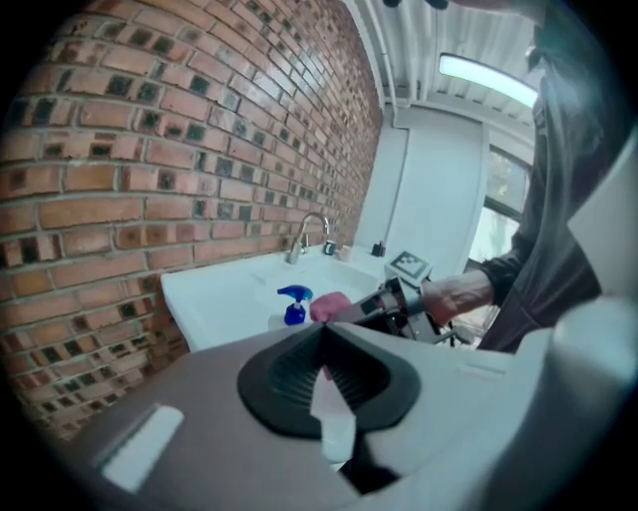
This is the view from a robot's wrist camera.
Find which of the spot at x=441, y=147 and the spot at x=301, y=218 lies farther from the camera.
My answer is the spot at x=441, y=147.
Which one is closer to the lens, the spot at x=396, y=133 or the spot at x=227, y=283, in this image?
It looks like the spot at x=227, y=283 is nearer.
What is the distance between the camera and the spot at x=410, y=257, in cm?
Approximately 23.5 centimetres.
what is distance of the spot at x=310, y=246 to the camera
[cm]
Somewhere near 95.3 centimetres.
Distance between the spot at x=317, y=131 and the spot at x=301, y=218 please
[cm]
I'd say 44.4 centimetres.
